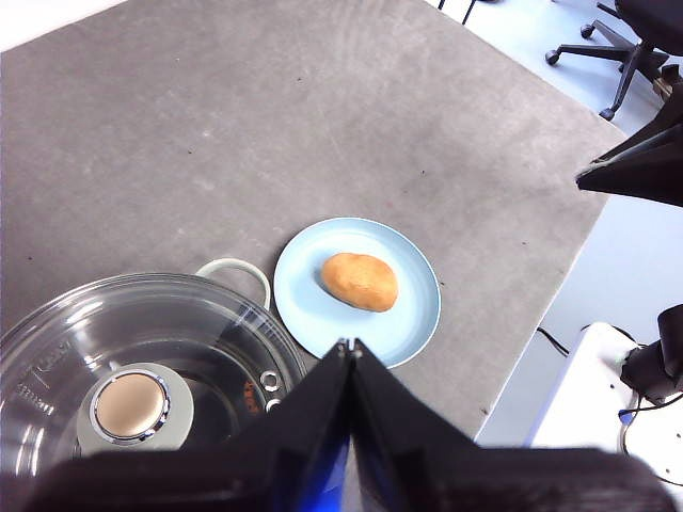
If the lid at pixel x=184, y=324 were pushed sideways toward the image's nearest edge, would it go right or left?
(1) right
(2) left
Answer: 2
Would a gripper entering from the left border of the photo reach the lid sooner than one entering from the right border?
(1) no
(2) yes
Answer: 2
